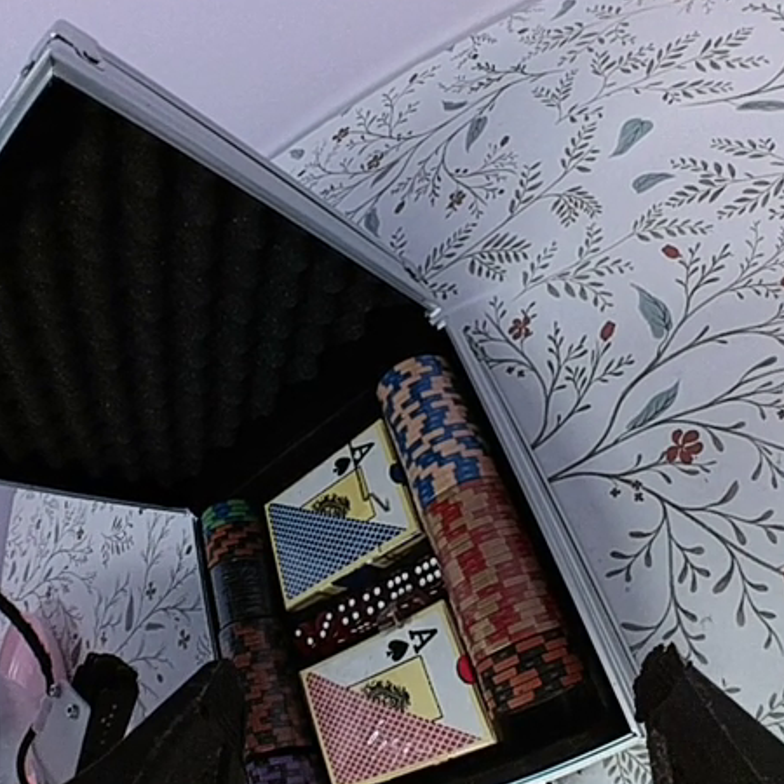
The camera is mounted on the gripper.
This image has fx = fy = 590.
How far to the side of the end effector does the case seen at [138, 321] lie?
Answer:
0.121 m to the left.
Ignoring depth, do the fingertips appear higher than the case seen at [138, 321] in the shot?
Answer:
No.
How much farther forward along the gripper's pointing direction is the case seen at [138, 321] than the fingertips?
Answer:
That'd be 0.151 m.
